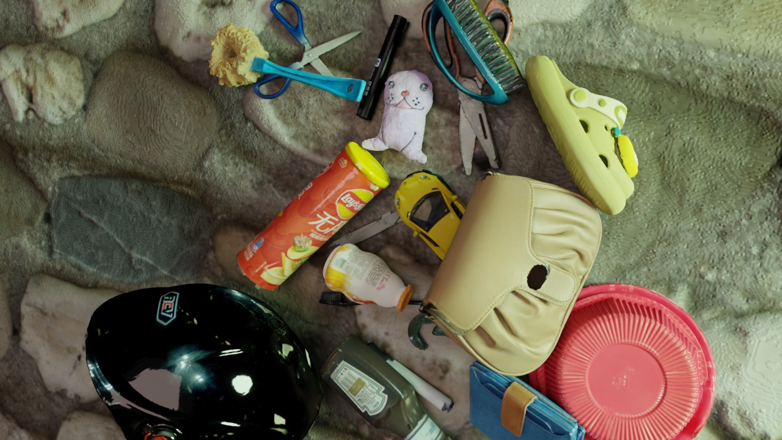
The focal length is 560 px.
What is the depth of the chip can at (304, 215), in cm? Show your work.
Edges: (374, 158), (251, 281)
Actual size across the view ~ 22.0 cm
Size in the image = sqrt((374 - 251)**2 + (281 - 158)**2) = 174 px
Depth = focal length * actual size / size in the image = 560 * 22.0 / 174 = 70.8 cm
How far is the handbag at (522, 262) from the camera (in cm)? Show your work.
Edges: (556, 184), (476, 360)
Actual size across the view ~ 20.1 cm
Size in the image = sqrt((556 - 476)**2 + (360 - 184)**2) = 193 px
Depth = focal length * actual size / size in the image = 560 * 20.1 / 193 = 58.3 cm
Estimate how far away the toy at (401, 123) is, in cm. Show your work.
Edges: (415, 70), (395, 150)
Actual size across the view ~ 10.0 cm
Size in the image = sqrt((415 - 395)**2 + (150 - 70)**2) = 82 px
Depth = focal length * actual size / size in the image = 560 * 10.0 / 82 = 68.3 cm
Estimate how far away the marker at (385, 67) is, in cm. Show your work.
Edges: (403, 17), (362, 118)
Actual size across the view ~ 13.6 cm
Size in the image = sqrt((403 - 362)**2 + (118 - 17)**2) = 109 px
Depth = focal length * actual size / size in the image = 560 * 13.6 / 109 = 69.9 cm
